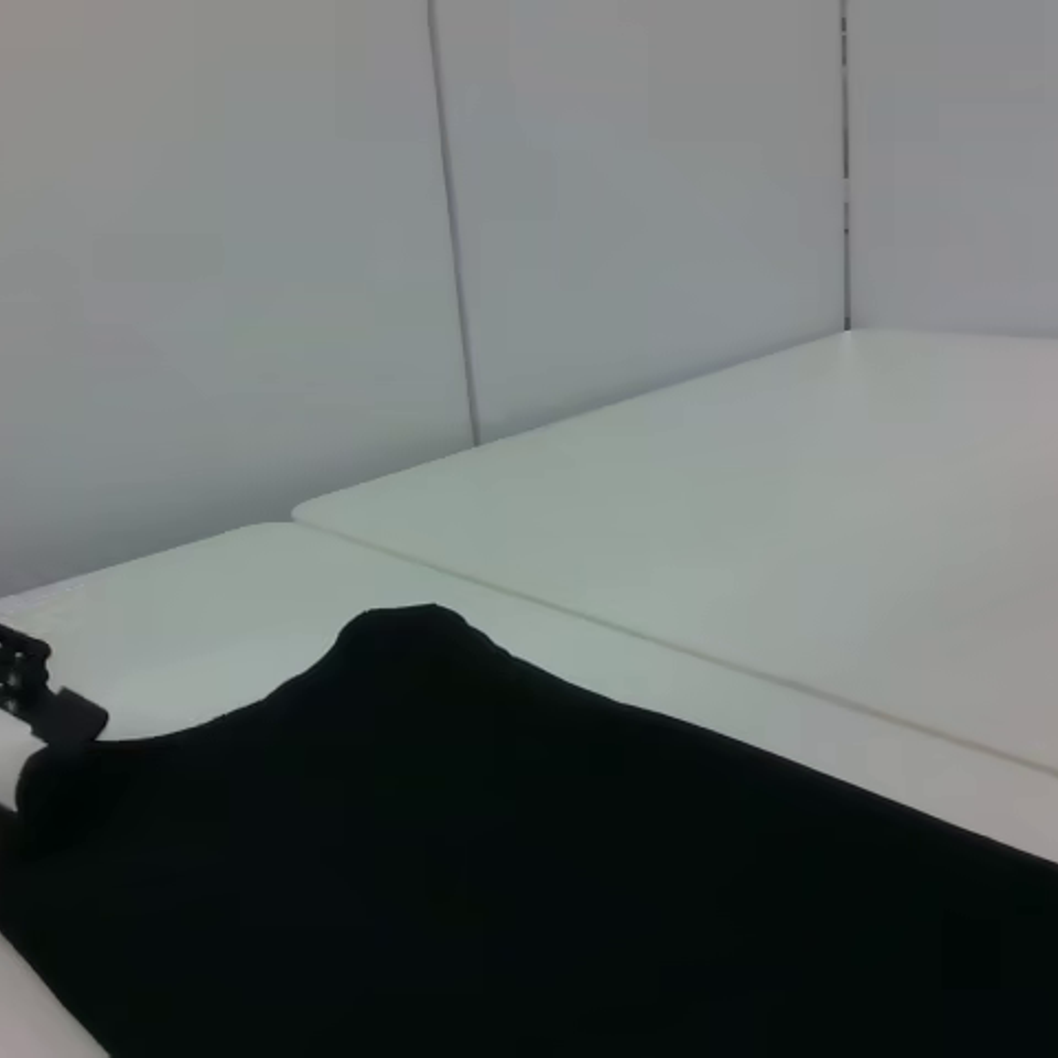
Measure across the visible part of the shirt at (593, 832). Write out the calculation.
True size ≈ 32.3 cm
Edge pixels: (12, 832), (970, 832)
Size in the image = 970 − 12 = 958 px
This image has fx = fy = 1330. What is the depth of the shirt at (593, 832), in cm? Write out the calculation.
Depth = focal length × true size / size in the image = 1330 × 32.3 / 958 = 44.8 cm
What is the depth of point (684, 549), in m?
0.697
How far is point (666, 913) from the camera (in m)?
0.395
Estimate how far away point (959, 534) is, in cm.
66.5
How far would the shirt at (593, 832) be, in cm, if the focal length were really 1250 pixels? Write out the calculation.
Depth = focal length × true size / size in the image = 1250 × 32.3 / 958 = 42.1 cm
